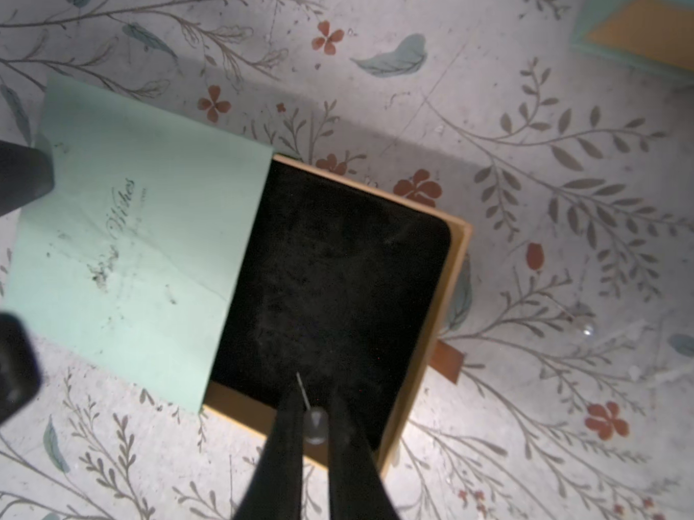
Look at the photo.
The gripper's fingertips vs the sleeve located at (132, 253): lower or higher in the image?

In the image, the gripper's fingertips appear lower than the sleeve located at (132, 253).

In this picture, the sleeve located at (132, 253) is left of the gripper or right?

Left.

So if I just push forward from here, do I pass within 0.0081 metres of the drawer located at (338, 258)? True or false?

false

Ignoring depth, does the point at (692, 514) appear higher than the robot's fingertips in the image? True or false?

False.

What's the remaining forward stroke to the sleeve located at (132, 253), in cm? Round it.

4 centimetres or so.

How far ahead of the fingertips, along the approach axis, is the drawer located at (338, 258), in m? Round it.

Looks like 0.04 metres.

